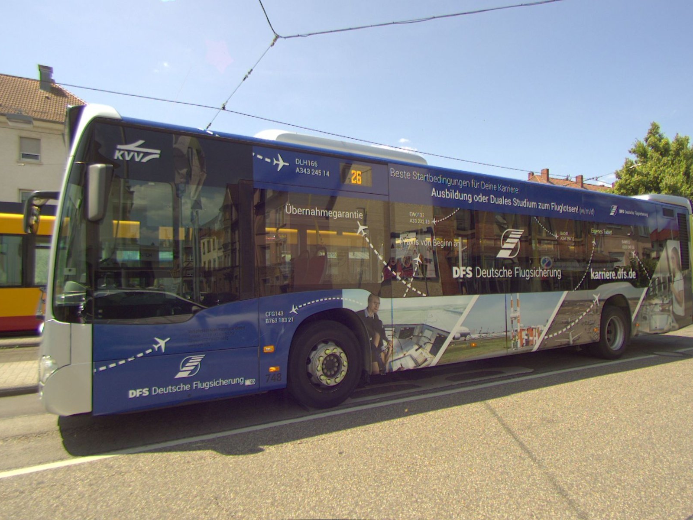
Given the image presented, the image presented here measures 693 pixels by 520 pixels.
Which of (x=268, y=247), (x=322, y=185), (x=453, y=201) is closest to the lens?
(x=322, y=185)

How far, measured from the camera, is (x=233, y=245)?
4272mm

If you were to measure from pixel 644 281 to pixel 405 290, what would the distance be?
589 cm

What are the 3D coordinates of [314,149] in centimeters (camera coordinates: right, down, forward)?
(-36, -117, 470)

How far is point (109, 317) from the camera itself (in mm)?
3565

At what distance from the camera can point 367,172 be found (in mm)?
5072

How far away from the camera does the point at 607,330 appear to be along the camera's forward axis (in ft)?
26.6

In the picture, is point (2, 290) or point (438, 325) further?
point (2, 290)

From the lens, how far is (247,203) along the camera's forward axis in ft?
14.1

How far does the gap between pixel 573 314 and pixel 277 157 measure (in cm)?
558

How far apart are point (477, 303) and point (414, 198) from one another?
1.73 meters

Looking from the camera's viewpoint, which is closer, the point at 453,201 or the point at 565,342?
the point at 453,201

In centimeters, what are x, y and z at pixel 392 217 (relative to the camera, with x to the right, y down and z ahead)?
(85, -76, 803)

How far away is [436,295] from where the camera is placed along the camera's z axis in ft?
18.5

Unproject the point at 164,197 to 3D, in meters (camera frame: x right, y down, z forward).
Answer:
(-1.74, -0.57, 4.03)

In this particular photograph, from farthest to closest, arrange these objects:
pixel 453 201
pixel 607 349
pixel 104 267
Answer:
pixel 607 349, pixel 453 201, pixel 104 267

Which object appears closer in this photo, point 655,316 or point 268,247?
point 268,247

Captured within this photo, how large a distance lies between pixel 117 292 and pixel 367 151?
3092mm

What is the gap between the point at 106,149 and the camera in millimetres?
3618

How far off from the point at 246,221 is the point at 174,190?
0.73 metres

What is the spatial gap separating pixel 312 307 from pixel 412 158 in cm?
246

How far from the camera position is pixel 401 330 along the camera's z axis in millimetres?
5291

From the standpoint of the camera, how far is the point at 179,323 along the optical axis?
12.7ft
